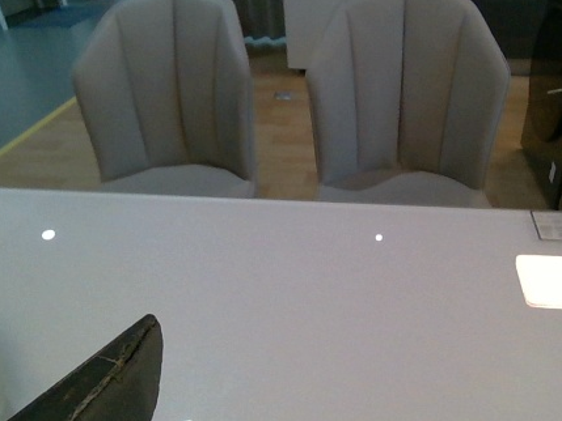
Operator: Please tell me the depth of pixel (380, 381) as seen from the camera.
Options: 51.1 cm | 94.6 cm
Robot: 51.1 cm
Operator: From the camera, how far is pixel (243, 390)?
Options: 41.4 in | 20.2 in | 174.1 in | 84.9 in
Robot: 20.2 in
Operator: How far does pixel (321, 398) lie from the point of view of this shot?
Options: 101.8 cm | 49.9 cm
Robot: 49.9 cm
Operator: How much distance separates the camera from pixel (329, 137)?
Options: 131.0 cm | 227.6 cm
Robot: 131.0 cm
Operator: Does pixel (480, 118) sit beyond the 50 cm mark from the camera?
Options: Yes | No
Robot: Yes
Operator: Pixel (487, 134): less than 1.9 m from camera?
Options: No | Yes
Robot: Yes
